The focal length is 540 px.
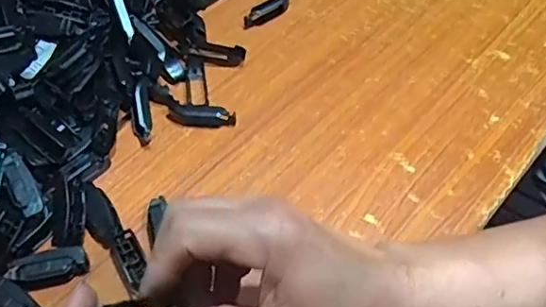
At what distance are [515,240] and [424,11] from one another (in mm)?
282

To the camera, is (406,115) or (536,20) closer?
(406,115)

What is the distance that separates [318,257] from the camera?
0.248 meters

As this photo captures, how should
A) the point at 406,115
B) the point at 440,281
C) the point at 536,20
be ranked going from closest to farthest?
the point at 440,281 → the point at 406,115 → the point at 536,20

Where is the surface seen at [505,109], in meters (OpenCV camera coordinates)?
(0.194, -0.037, 0.451)

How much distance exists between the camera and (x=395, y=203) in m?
0.400

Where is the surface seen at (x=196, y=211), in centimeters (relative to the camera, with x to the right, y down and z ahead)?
(-3.6, 2.7, 25.6)

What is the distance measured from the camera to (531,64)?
478mm

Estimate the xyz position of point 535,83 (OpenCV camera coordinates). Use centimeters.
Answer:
(22.5, -6.0, 46.4)

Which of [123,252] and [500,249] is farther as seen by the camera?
[123,252]

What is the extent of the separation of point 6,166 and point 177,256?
19.4cm

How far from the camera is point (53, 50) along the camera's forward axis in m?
0.432

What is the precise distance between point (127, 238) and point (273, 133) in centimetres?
14.1

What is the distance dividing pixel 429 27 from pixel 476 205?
7.48 inches

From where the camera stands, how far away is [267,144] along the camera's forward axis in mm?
431

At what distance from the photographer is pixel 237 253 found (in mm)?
242

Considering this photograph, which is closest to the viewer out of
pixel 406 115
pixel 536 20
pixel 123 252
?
pixel 123 252

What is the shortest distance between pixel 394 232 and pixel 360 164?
0.061m

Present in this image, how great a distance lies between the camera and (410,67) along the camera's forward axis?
478 mm

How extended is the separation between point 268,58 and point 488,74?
194 millimetres

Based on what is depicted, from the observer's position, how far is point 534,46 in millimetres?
489

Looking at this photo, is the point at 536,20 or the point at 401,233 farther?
the point at 536,20

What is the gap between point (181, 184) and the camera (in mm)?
409
